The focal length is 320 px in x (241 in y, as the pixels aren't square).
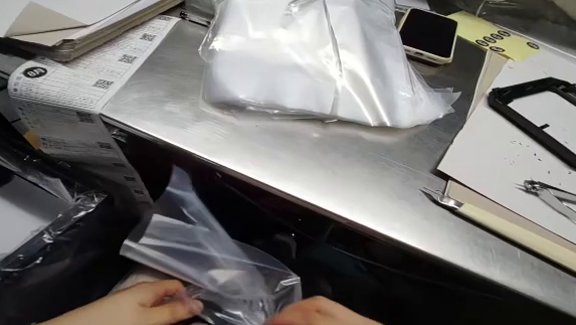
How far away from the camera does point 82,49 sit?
0.252m

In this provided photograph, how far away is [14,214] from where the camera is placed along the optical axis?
0.392 meters

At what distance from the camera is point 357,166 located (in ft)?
0.930

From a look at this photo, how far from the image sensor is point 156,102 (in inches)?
10.36

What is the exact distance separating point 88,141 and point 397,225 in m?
0.293

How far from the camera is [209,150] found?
0.831 ft

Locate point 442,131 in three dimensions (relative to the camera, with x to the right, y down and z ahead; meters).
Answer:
(0.147, -0.042, 0.341)

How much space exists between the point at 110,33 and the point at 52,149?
0.566 feet

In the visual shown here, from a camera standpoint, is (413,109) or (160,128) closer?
(160,128)

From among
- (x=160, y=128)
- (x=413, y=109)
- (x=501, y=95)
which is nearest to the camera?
(x=160, y=128)

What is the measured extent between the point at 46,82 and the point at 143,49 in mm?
104

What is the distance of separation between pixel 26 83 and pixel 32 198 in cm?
28.4

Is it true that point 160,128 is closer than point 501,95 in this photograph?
Yes

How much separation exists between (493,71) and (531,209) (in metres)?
0.249

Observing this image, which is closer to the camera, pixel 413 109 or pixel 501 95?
pixel 413 109

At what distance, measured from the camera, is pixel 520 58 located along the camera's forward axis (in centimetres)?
47.3

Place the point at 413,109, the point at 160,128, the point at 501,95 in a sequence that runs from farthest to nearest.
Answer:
the point at 501,95 → the point at 413,109 → the point at 160,128

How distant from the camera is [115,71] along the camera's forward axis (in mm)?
270

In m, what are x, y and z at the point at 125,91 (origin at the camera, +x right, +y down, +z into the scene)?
(-0.146, -0.085, 0.261)

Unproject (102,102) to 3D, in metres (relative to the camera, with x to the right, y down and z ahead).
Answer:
(-0.157, -0.067, 0.244)

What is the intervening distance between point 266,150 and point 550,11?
0.599 meters

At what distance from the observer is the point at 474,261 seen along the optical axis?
0.261m

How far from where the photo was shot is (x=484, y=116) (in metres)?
0.374
